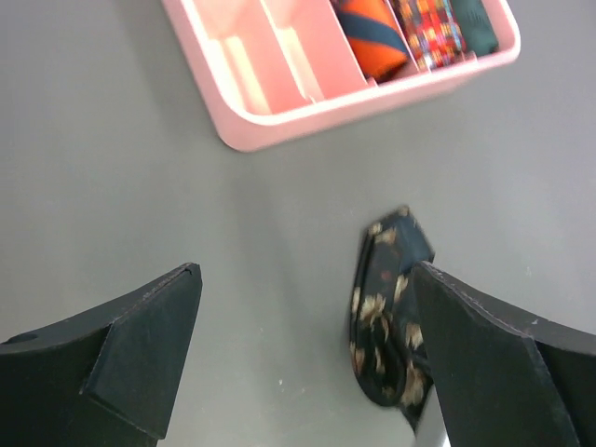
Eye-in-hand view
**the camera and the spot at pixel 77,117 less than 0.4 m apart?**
Yes.

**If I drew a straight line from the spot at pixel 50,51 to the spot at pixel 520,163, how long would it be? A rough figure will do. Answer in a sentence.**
Measured point to point, the spot at pixel 50,51 and the spot at pixel 520,163 are 0.49 m apart.

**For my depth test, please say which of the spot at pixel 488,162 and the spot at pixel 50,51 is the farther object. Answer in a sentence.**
Checking the spot at pixel 488,162 against the spot at pixel 50,51, the farther from the camera turns out to be the spot at pixel 488,162.

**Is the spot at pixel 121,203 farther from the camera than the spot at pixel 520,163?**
No.

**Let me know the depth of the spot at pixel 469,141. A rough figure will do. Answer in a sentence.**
The distance from the camera to the spot at pixel 469,141 is 0.42 m.

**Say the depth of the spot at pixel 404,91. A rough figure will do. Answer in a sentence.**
The distance from the camera to the spot at pixel 404,91 is 0.31 m.

